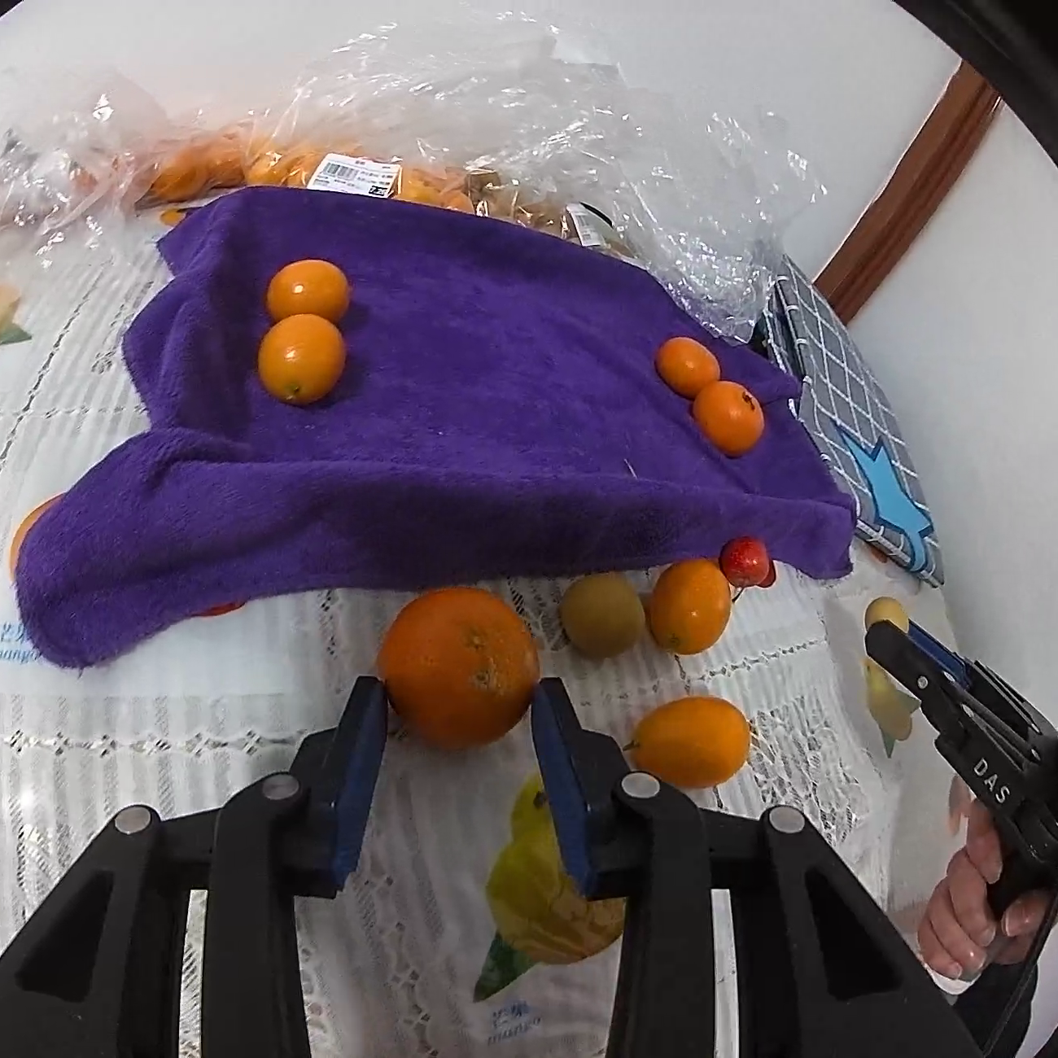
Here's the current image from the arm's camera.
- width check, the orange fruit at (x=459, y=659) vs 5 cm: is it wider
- no
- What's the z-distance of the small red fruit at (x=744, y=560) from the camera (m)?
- 0.198 m from the camera.
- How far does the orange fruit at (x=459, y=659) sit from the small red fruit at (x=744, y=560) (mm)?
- Straight line: 156 mm.
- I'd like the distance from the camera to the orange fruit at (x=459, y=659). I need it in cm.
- Its depth is about 11.1 cm.
